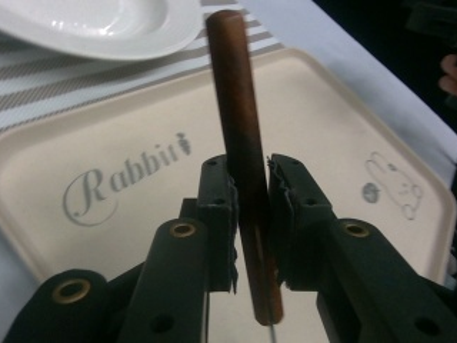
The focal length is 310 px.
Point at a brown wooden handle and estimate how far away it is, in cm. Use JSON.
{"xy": [229, 45], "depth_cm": 8.0}
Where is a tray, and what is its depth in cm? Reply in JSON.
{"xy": [87, 175], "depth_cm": 18.3}
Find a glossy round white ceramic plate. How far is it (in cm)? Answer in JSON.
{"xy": [126, 30], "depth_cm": 26.6}
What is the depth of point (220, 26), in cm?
7.8
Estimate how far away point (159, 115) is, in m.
0.23
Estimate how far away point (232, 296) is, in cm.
18.3
